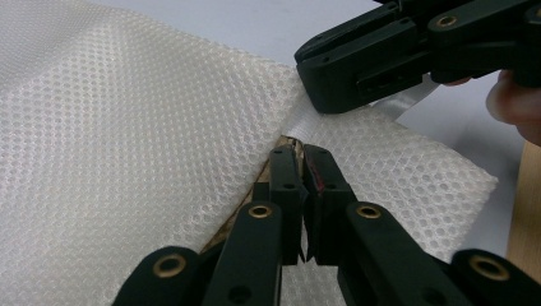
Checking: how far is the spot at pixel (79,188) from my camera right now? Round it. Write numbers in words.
twelve centimetres
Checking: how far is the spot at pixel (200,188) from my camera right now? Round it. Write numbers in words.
eleven centimetres
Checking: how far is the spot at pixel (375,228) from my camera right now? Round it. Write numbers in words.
six centimetres
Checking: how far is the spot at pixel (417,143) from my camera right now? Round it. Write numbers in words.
ten centimetres
